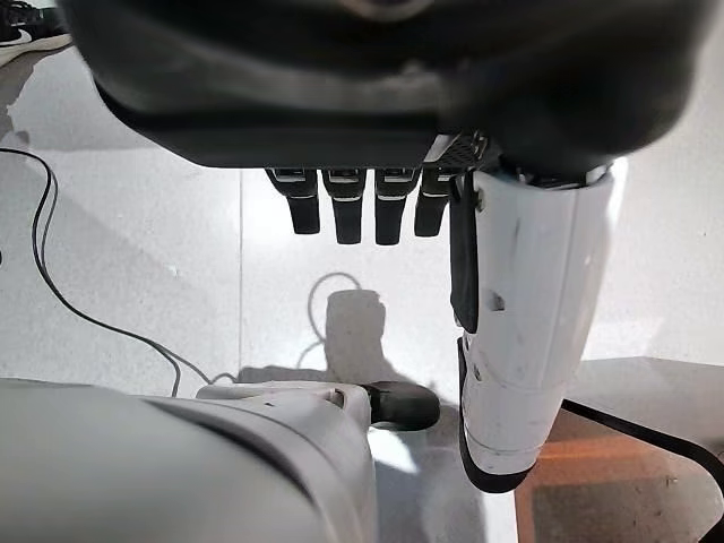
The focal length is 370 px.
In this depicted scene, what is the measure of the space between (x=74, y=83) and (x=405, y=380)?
32.17 inches

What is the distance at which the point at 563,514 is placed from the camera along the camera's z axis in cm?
49.2

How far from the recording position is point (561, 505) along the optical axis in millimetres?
495

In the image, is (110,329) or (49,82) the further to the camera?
(49,82)

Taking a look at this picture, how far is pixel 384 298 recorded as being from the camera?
1.909ft

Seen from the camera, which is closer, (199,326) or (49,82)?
(199,326)

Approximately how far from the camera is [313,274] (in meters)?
0.589

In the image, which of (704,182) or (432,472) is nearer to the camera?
(432,472)

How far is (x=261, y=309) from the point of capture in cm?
56.7

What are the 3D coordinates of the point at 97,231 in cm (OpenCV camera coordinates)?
(-45.0, -5.9, 59.8)

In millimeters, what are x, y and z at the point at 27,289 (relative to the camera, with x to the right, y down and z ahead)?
(-533, 33, 562)

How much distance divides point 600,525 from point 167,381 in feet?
2.048

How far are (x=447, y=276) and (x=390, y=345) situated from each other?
0.146 meters

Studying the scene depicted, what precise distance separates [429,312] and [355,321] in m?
0.117

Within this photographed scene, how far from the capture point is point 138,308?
1.835 ft

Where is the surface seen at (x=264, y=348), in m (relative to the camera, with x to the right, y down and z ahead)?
(-0.163, 0.122, 0.548)

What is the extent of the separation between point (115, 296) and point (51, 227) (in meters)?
0.173

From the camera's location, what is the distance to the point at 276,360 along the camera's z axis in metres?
0.543

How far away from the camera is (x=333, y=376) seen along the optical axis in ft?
1.772

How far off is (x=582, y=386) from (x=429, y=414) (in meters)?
0.242

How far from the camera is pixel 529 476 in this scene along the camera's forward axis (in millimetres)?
503
